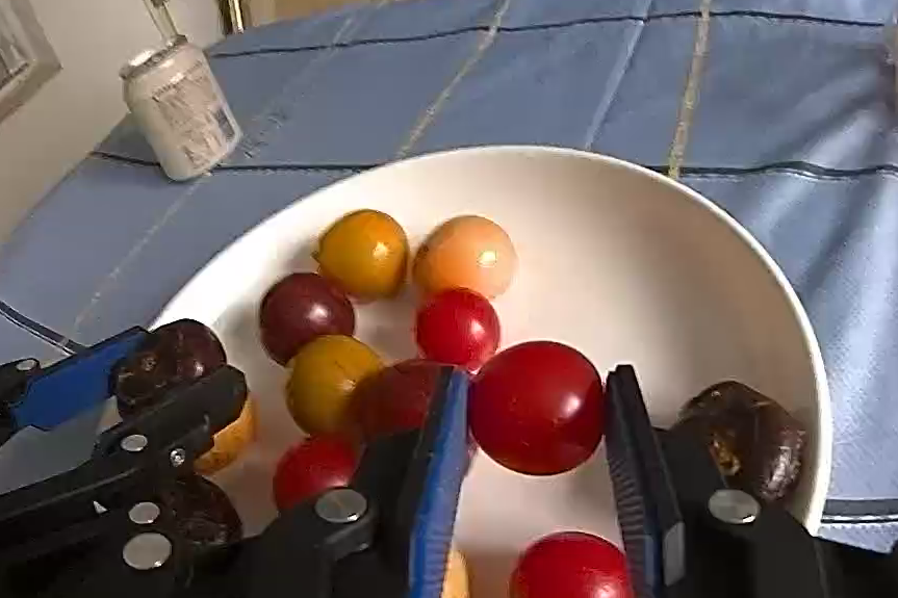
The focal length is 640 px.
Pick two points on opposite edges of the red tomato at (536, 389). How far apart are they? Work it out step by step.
True size ≈ 2.6 cm
Edges: (536, 341), (536, 475)
Apparent size = 475 - 341 = 134 px
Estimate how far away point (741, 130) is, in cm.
31.2
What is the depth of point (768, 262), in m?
0.200
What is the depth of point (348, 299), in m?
0.233
